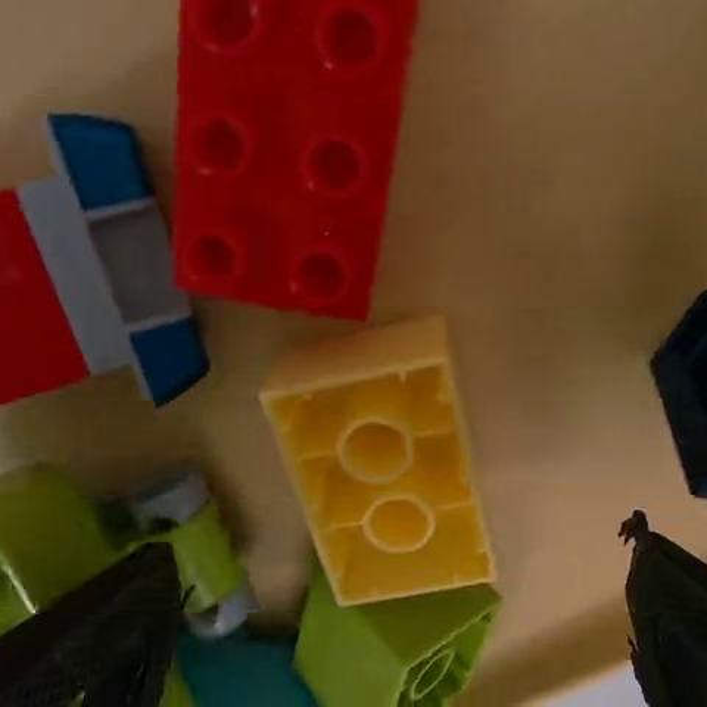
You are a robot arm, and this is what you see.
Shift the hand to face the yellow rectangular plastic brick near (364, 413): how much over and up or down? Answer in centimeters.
Move 0.7 centimetres to the left and 2.2 centimetres up.
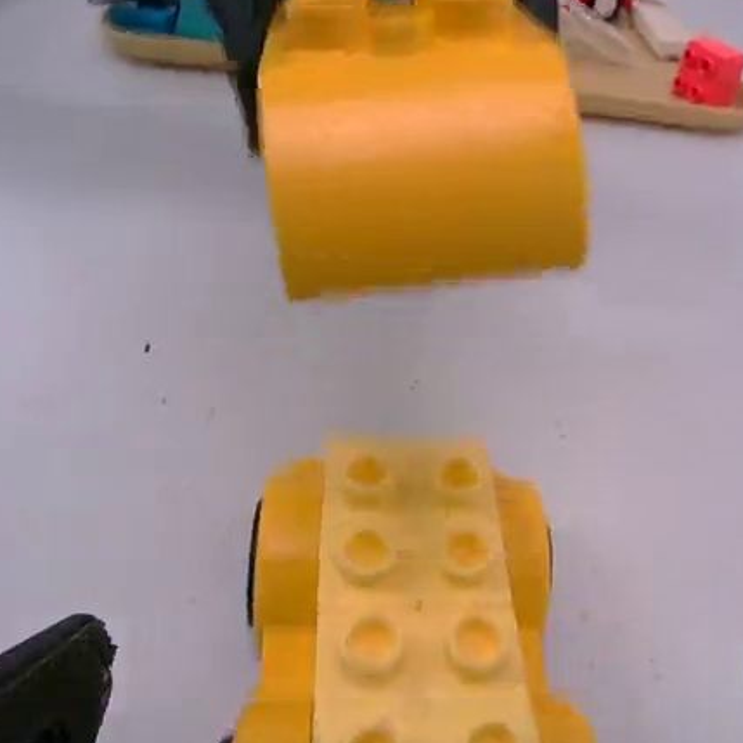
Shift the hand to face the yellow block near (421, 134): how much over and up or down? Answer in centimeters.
Move 0.2 centimetres to the left and 6.7 centimetres up.
